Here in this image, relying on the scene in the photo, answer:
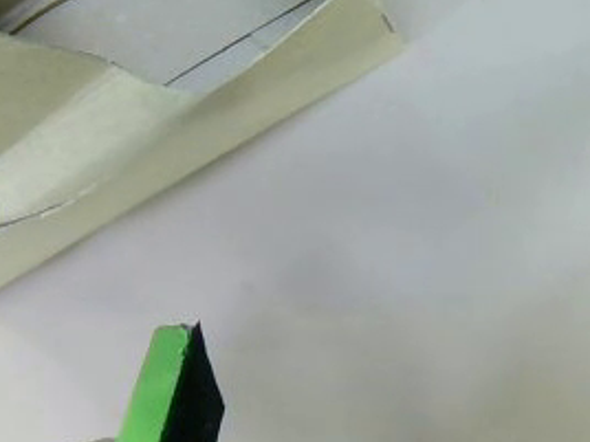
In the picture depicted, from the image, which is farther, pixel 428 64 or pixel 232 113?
pixel 428 64

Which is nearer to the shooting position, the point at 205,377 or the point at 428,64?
the point at 205,377

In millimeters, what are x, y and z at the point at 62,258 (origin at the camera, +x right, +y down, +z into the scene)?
(-80, 14, 269)

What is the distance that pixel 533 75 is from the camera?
0.740ft

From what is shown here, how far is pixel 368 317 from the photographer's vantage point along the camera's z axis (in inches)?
9.54

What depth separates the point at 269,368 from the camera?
0.251 m

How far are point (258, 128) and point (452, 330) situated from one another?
3.32 inches

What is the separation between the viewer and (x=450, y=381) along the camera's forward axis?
0.237 meters

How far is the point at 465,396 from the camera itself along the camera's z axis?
9.29 inches

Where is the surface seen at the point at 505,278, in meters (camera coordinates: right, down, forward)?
(0.062, 0.018, 0.231)

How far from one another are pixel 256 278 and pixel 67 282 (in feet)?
0.226

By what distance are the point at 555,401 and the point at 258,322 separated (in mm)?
95

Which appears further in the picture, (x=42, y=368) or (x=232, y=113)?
(x=42, y=368)

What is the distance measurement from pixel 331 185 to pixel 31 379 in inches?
5.13

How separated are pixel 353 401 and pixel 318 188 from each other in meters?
0.067

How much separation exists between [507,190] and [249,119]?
7.8 centimetres

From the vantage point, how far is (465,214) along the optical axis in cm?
23.3

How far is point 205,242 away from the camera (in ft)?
0.836

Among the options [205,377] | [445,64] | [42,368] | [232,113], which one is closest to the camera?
[205,377]

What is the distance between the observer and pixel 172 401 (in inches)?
4.64

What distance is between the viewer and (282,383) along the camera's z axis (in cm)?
25.1

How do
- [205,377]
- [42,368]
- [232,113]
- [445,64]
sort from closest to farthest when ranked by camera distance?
[205,377], [232,113], [445,64], [42,368]

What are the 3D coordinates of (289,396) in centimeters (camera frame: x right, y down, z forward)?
(-0.2, 5.6, 25.0)
